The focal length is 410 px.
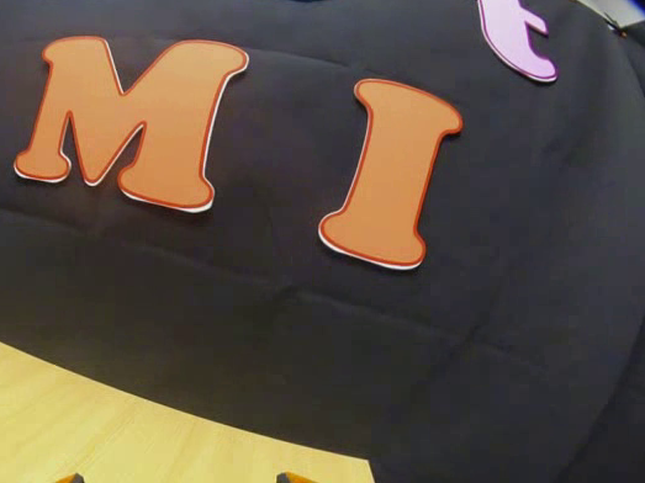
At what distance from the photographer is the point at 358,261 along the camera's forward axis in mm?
568

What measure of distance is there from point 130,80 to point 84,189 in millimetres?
215

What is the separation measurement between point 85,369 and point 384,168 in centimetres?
61.2

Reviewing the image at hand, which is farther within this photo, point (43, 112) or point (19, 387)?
point (43, 112)

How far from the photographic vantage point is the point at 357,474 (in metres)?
0.541

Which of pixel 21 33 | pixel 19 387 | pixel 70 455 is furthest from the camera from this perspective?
pixel 21 33

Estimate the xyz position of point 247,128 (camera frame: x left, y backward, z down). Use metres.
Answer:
(0.096, -0.546, -0.185)

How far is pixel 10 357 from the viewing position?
503 millimetres

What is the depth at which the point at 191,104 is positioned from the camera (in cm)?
53.3

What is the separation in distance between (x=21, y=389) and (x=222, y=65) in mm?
655

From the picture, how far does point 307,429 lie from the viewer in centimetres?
58.4

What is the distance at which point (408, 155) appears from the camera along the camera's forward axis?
0.567 m

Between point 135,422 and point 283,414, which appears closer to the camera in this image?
point 135,422

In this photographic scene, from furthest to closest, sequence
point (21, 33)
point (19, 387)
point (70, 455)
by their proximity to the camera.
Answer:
point (21, 33), point (19, 387), point (70, 455)

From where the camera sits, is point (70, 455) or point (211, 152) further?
point (211, 152)

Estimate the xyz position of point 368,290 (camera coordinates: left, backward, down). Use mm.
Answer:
(-68, -571, 77)

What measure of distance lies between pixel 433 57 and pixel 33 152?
679 mm

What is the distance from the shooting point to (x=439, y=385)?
59.1cm

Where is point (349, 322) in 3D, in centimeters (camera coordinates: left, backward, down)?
(-4.3, -57.3, 13.1)

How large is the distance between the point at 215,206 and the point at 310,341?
263mm

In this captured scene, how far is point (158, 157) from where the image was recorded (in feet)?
1.744

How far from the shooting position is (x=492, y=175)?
581mm

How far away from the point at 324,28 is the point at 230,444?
750mm
